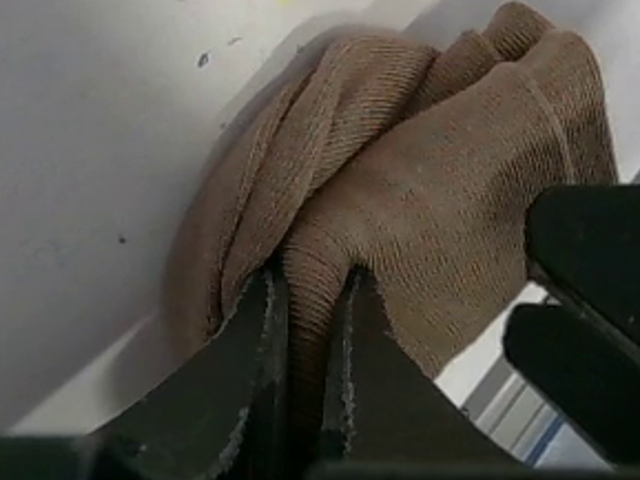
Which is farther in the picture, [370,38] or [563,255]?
[370,38]

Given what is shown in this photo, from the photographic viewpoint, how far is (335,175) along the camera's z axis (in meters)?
0.147

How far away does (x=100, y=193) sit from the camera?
0.131 meters

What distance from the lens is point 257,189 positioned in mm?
143

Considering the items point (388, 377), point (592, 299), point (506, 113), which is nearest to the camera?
point (388, 377)

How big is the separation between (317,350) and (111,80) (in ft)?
0.164

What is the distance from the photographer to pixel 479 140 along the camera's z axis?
14.7 cm

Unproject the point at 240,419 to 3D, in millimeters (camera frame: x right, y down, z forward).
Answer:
(-7, 17, 84)

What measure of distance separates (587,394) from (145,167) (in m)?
0.106

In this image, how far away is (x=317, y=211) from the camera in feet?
0.465

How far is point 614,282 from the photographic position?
0.128 meters

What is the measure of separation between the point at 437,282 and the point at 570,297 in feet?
0.082

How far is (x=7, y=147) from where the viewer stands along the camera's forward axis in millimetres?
116

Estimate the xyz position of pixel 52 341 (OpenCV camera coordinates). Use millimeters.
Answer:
(-41, 15, 137)

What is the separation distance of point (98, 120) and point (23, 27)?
0.062 ft

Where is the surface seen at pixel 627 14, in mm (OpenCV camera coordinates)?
(91, -67, 249)

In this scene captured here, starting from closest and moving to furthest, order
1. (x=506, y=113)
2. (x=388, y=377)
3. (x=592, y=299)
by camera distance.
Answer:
(x=388, y=377) < (x=592, y=299) < (x=506, y=113)

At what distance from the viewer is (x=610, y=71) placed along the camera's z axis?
256 millimetres

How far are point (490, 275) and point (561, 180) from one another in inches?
0.86

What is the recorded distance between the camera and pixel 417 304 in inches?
5.85

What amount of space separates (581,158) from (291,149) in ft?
0.184

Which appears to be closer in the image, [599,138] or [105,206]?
[105,206]
